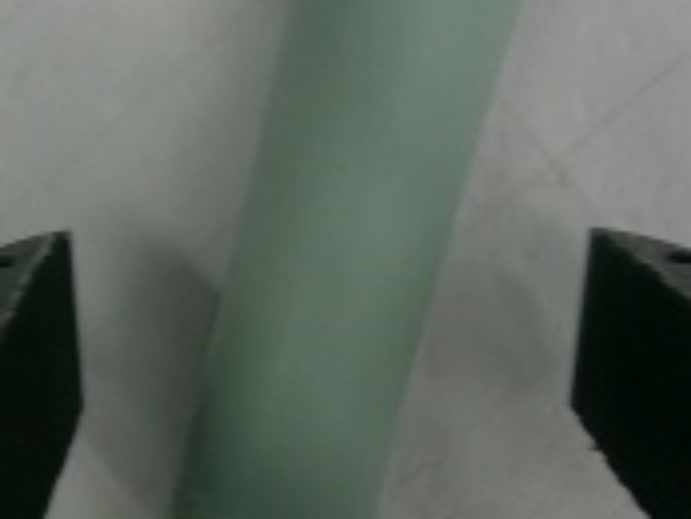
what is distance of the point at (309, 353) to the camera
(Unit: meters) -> 0.084 meters.
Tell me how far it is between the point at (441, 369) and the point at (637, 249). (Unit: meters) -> 0.034 meters.
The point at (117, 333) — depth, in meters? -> 0.111 meters.
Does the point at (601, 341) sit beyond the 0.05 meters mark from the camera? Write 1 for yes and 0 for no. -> 1
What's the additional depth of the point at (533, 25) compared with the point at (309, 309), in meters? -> 0.024 meters.
